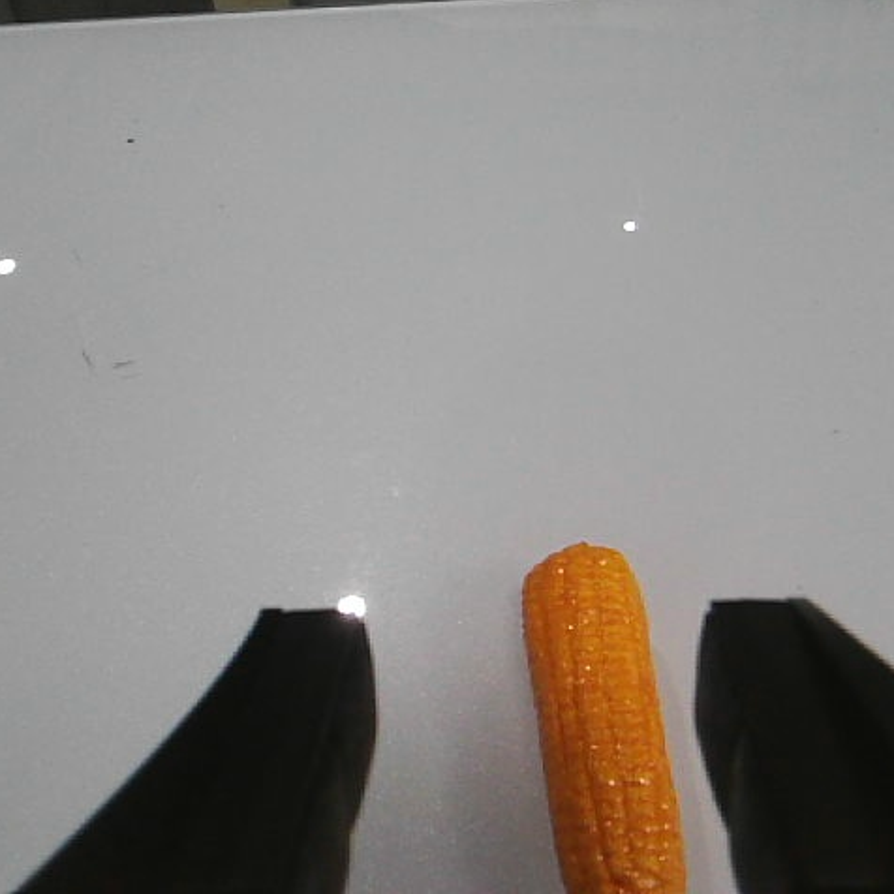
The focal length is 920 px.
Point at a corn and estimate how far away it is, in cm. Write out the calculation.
Pixel: (613, 799)
Endpoints: (540, 731), (659, 714)
Size in pixels = √((659 - 540)² + (731 - 714)²) = 120 px
True size ≈ 3.9 cm
Distance from the camera = focal length × true size / size in pixels = 920 × 3.9 / 120 = 29.9 cm
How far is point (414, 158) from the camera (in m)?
0.585
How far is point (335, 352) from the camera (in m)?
0.473
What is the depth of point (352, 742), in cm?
10.0
